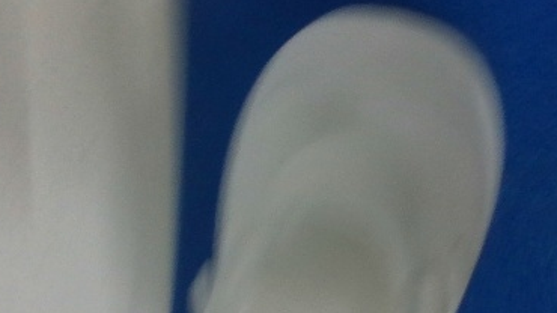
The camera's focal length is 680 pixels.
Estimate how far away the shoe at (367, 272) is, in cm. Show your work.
True span ~ 5.7 cm
Edges: (218, 236), (461, 296)
Span in the image = sqrt((461 - 218)**2 + (296 - 236)**2) = 250 px
Depth = focal length * true span / span in the image = 680 * 5.7 / 250 = 15.5 cm
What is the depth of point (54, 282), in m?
0.178
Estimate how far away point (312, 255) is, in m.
0.154
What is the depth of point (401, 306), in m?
0.155
